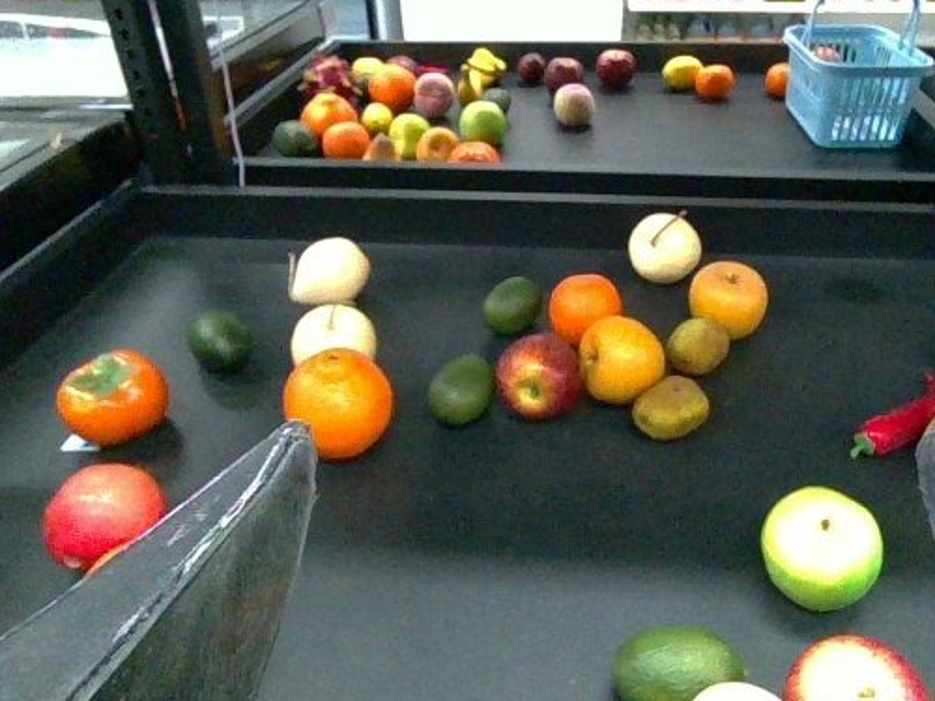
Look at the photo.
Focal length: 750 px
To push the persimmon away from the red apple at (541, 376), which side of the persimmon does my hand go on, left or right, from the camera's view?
right
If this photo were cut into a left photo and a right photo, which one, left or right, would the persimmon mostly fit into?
left
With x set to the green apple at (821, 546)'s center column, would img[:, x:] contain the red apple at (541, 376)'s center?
no
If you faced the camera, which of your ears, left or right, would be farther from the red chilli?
right
